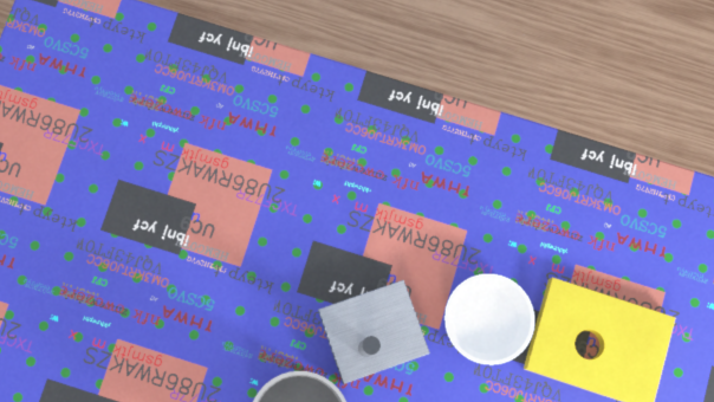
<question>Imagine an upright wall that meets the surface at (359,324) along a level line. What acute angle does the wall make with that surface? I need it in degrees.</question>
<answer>90</answer>
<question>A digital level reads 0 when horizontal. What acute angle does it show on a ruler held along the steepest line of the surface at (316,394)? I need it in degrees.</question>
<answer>0</answer>
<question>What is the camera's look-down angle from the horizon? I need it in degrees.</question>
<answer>80</answer>
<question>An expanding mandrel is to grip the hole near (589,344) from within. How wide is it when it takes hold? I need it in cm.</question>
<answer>2.6</answer>
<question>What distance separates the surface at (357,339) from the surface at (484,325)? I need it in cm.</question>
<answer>11.2</answer>
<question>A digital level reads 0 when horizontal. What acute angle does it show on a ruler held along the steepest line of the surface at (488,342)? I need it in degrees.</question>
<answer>0</answer>
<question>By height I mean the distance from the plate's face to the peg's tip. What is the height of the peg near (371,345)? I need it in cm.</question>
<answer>6.5</answer>
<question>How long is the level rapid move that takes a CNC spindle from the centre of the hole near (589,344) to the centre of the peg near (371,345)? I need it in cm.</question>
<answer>19.2</answer>
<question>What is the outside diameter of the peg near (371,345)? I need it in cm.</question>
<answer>1.5</answer>
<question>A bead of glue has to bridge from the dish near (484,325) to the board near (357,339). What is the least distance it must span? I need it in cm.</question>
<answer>2.0</answer>
